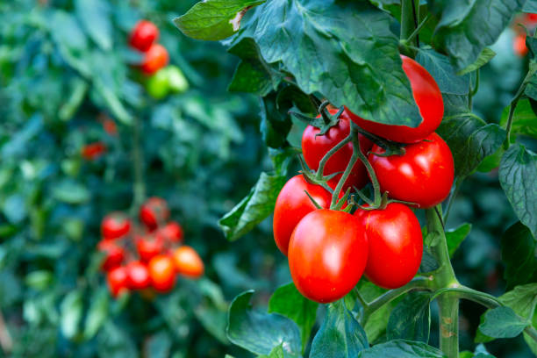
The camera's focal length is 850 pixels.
point (329, 171) camera distance (mm): 629
depth order the hanging tomato bunch seen at (375, 222) vs the green leaf seen at (261, 328) - farther: green leaf
measured depth of the tomato seen at (423, 103) (mm): 558
depth to point (279, 21) (mm): 564
point (239, 1) z distance from camera (mm): 620
